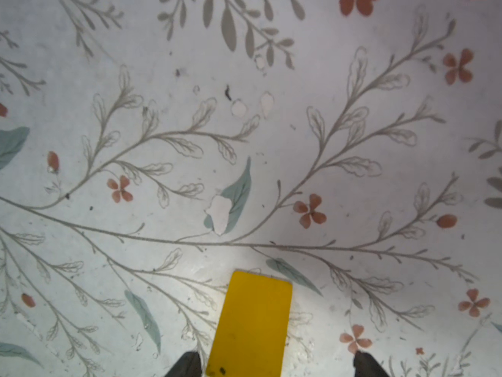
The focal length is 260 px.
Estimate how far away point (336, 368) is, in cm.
12.7
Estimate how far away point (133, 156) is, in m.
0.11
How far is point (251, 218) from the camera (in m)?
0.12
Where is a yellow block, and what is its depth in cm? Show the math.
Location: (246, 357)
Edge pixels: (218, 322), (285, 338)
Size in the image = √((285 − 218)² + (338 − 322)²) = 69 px
Actual size ≈ 2.8 cm
Depth = focal length × actual size / size in the image = 260 × 2.8 / 69 = 10.6 cm
